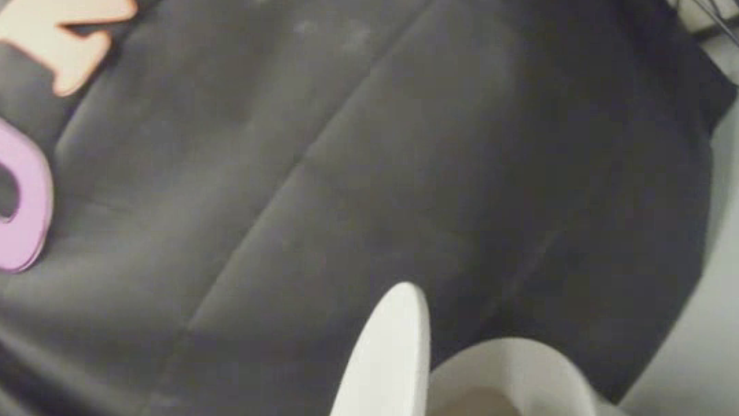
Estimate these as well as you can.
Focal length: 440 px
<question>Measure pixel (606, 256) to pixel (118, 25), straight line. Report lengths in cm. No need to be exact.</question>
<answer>Approximately 78 centimetres.</answer>
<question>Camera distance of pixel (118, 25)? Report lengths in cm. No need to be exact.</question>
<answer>Approximately 52 centimetres.</answer>
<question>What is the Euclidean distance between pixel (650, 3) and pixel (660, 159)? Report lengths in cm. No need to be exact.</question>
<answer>Approximately 29 centimetres.</answer>
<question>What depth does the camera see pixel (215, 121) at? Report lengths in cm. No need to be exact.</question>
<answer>Approximately 53 centimetres.</answer>
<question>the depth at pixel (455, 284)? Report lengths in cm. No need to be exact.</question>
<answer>Approximately 53 centimetres.</answer>
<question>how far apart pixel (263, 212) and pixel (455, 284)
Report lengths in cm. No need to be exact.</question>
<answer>Approximately 26 centimetres.</answer>
